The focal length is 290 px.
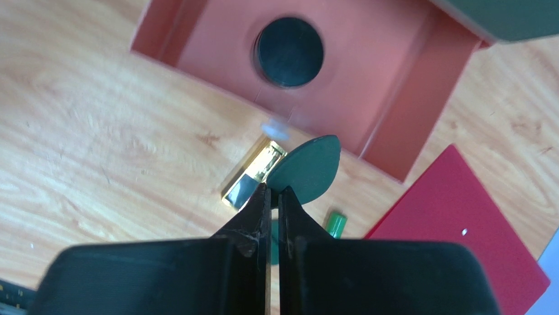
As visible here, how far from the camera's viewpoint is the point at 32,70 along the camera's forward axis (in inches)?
9.46

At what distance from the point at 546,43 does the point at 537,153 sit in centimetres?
14.4

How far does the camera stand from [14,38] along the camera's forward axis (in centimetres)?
23.4

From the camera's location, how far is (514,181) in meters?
0.399

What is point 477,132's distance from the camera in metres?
0.369

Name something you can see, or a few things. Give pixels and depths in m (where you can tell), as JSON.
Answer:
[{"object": "bright green stick", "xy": [336, 223], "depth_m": 0.331}, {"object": "open red-brown tray", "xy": [209, 43], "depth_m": 0.266}, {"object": "round black jar", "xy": [289, 51]}, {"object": "black-and-gold case", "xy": [253, 176], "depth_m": 0.281}, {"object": "dark green round compact", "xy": [306, 167], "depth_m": 0.138}]

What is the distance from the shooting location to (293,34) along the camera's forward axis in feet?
0.654

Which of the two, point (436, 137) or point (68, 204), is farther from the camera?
point (436, 137)

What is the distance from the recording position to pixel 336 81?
0.300 meters

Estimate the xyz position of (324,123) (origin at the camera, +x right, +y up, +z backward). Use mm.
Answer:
(46, 35, -305)

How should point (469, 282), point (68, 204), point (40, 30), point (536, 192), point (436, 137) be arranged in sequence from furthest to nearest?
point (536, 192) → point (436, 137) → point (68, 204) → point (40, 30) → point (469, 282)

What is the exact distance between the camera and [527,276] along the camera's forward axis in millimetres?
436

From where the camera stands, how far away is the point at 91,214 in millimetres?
270

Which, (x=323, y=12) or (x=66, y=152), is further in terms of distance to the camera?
(x=323, y=12)

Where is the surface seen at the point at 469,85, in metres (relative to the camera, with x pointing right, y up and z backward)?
(0.231, 0.087, -0.354)

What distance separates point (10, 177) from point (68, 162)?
0.046 meters

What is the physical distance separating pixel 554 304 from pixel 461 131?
1.097 feet

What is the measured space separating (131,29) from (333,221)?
27.6 centimetres
